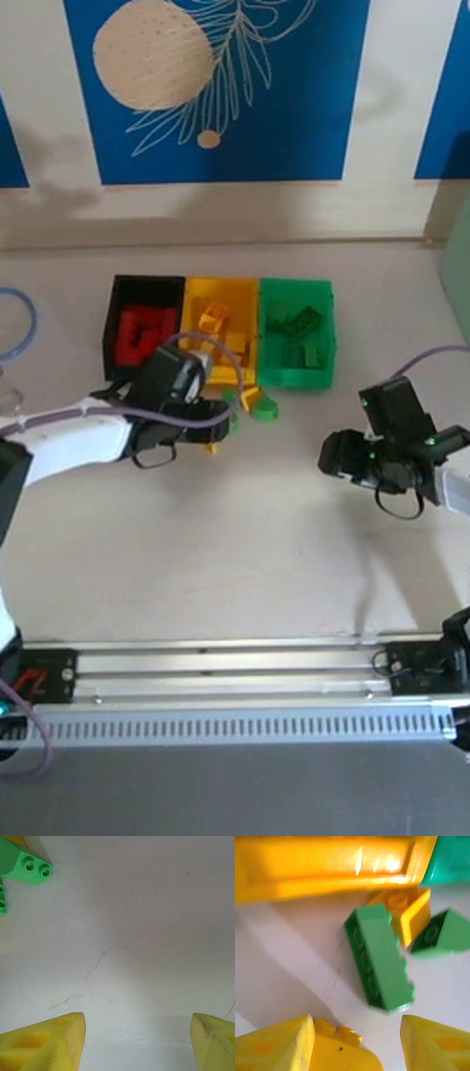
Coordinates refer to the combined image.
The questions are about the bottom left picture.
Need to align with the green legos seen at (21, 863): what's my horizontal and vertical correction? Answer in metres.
0.091 meters to the left; 0.068 meters up
